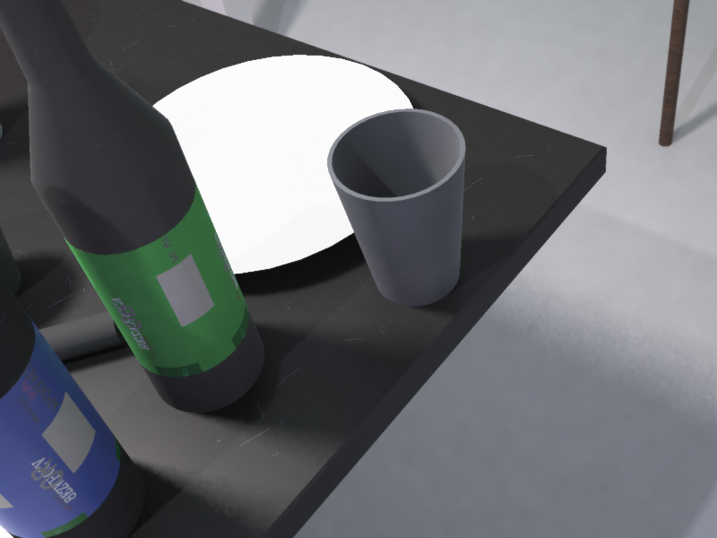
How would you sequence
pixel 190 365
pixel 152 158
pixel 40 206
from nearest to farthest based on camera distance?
1. pixel 152 158
2. pixel 190 365
3. pixel 40 206

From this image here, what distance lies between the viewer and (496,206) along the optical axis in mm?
634

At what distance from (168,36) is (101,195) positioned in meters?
0.499

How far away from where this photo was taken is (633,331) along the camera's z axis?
158.0 cm

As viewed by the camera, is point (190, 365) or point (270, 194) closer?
point (190, 365)

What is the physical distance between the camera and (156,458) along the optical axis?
0.538 m

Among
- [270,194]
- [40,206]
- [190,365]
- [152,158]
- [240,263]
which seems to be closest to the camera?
[152,158]

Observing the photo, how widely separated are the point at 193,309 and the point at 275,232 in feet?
0.551

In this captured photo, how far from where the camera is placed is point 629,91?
2.026 m

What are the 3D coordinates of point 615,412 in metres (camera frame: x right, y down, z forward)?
(0.436, 0.243, 1.477)

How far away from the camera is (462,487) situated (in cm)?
143.2

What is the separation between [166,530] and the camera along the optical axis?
50.4 cm

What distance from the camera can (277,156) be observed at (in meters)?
0.708

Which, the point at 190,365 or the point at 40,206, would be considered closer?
the point at 190,365

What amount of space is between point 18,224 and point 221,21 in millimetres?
302

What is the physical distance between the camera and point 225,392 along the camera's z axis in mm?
547

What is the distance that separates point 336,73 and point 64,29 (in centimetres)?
38.5

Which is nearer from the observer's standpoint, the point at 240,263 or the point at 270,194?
the point at 240,263

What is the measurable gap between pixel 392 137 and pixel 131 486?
0.875 ft

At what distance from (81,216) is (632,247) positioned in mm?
1451

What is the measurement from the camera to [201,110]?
756mm

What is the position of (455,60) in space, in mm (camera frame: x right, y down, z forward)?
(249, -533, 2224)

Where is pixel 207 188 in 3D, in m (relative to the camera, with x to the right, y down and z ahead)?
(-0.121, -0.064, 0.696)
